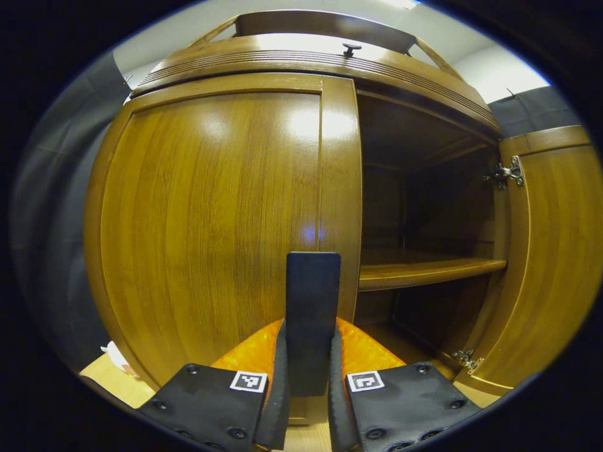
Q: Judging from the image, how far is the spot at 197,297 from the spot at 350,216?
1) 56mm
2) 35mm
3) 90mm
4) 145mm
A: 4) 145mm
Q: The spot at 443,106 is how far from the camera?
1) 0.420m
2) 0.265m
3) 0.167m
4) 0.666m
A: 3) 0.167m
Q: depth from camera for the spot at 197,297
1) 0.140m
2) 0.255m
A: 1) 0.140m
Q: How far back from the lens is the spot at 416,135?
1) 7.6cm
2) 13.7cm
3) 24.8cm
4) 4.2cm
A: 3) 24.8cm
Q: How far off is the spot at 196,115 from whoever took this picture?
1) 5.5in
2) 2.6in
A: 1) 5.5in
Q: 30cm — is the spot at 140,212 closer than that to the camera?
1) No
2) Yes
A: 2) Yes
